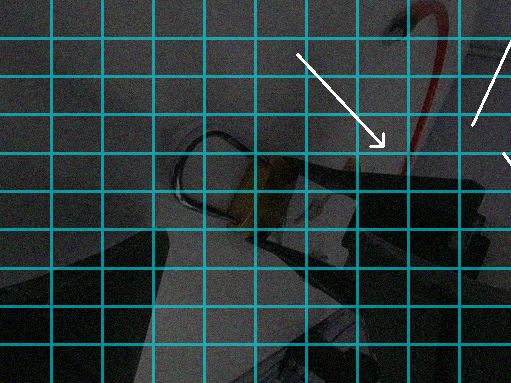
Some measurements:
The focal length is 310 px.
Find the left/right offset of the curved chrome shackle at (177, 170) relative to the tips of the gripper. 38 mm left
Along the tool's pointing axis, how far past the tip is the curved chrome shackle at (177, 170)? 24 mm
